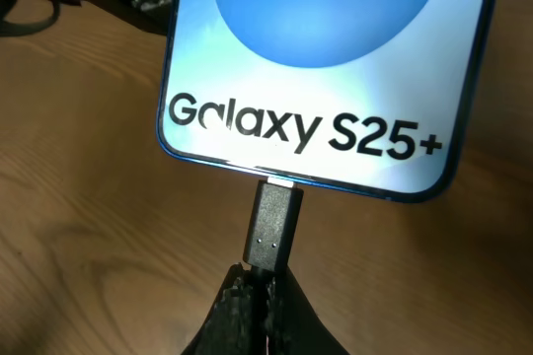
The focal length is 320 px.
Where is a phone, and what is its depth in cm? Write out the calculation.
Position in the image: (317, 88)
Edge pixels: (165, 63), (470, 104)
Apparent span = √((470 − 165)² + (104 − 63)²) = 308 px
Actual span ≈ 7.6 cm
Depth = focal length × actual span ÷ apparent span = 320 × 7.6 ÷ 308 = 7.9 cm
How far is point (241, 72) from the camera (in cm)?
8.3
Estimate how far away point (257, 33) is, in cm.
8.1
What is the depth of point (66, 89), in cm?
45.8
